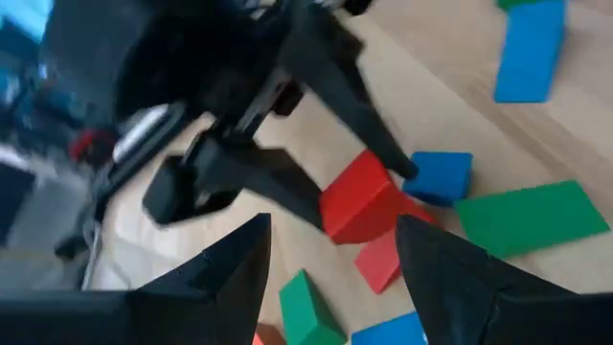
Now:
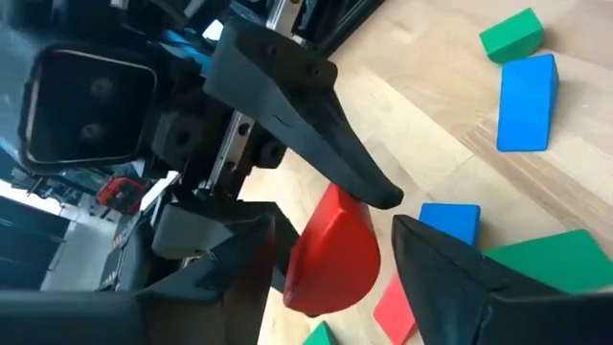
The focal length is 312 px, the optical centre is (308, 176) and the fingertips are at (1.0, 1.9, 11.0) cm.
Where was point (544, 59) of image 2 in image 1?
[555, 3]
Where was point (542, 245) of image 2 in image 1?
[532, 195]
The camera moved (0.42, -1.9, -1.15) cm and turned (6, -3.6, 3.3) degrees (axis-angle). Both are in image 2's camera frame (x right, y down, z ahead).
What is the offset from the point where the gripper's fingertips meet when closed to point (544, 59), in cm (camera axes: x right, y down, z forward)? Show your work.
Same point in image 1: (555, 3)
Lens distortion: small
Corrected for the turn = (555, 3) rotated by (-6, 3.6, -3.3) degrees = (564, 22)
Parallax in y = 22 - 59 = -37 px
Pixels from centre = 22 - 176 = -154 px
Depth = (focal length * move down - pixels from centre * move ahead) / parallax = (312 * (-1.9) - (-154) * (-1.15)) / (-37) = (-592.8 - 177.1) / (-37) = -769.9 / (-37) = 20.8 cm
Right of the camera ~ 16.0 cm
Down from the camera ~ -7.9 cm
Offset = (right, down, depth) - fingertips = (16.0, -7.9, 20.8) - (1.0, 1.9, 11.0) = (15.0, -9.8, 9.8) cm
Would closing now pinch that exact spot? no
